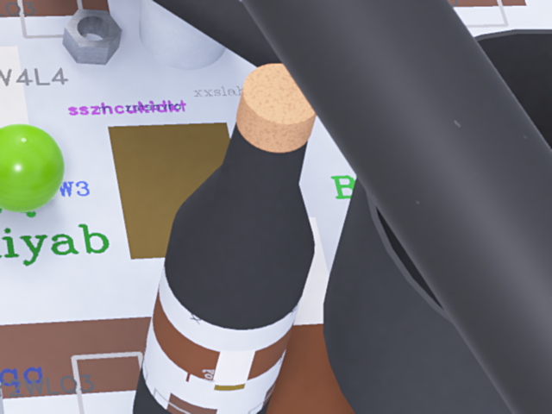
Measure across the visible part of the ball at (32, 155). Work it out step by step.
True size: about 4.1 cm
Edges: (32, 125), (32, 210)
Size in the image = 210 - 125 = 85 px
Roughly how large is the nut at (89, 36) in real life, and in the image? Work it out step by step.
True size: about 2.9 cm
Edges: (64, 35), (120, 38)
Size in the image = sqrt((120 - 64)^2 + (38 - 35)^2) = 56 px
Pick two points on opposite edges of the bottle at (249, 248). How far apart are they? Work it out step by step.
True size: about 5.9 cm
Edges: (170, 230), (311, 262)
Size in the image = sqrt((311 - 170)^2 + (262 - 230)^2) = 145 px
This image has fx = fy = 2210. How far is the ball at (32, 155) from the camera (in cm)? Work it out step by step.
Distance from the camera = focal length * true size / size in the image = 2210 * 4.1 / 85 = 106.6 cm
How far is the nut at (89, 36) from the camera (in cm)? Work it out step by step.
Distance from the camera = focal length * true size / size in the image = 2210 * 2.9 / 56 = 114.4 cm
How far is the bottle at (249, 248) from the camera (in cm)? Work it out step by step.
Distance from the camera = focal length * true size / size in the image = 2210 * 5.9 / 145 = 89.9 cm
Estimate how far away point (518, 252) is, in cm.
54.3
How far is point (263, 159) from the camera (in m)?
0.85
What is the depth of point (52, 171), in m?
1.05
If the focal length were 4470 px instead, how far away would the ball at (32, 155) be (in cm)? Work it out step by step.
Distance from the camera = focal length * true size / size in the image = 4470 * 4.1 / 85 = 215.6 cm
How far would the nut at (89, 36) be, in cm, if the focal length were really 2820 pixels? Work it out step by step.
Distance from the camera = focal length * true size / size in the image = 2820 * 2.9 / 56 = 146.0 cm
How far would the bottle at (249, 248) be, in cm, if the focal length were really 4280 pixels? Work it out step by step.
Distance from the camera = focal length * true size / size in the image = 4280 * 5.9 / 145 = 174.2 cm
